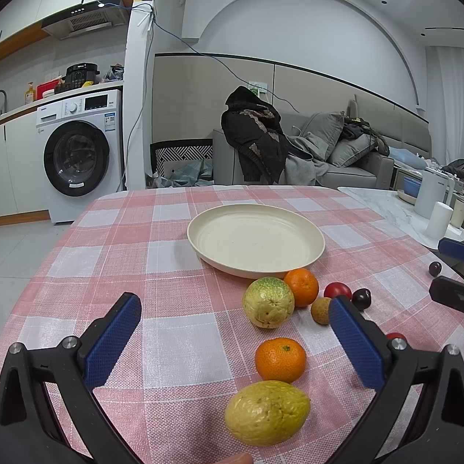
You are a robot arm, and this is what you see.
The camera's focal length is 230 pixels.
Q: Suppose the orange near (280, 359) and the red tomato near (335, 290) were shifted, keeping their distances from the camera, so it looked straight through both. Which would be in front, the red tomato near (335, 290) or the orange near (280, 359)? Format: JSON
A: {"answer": "the orange"}
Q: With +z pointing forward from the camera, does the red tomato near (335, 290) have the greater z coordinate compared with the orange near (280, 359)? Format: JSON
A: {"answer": "yes"}
